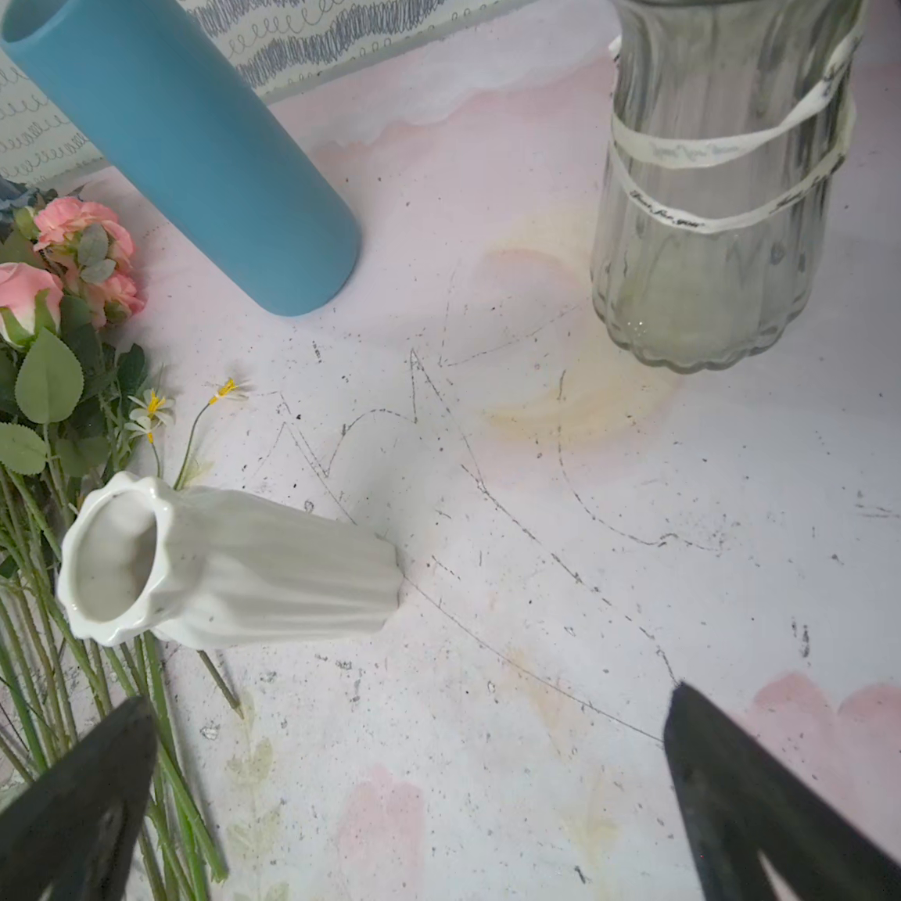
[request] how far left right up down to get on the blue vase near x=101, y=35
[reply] Left: 5.3 in; up: 5.0 in.
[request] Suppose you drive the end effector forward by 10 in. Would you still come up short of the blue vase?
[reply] No.
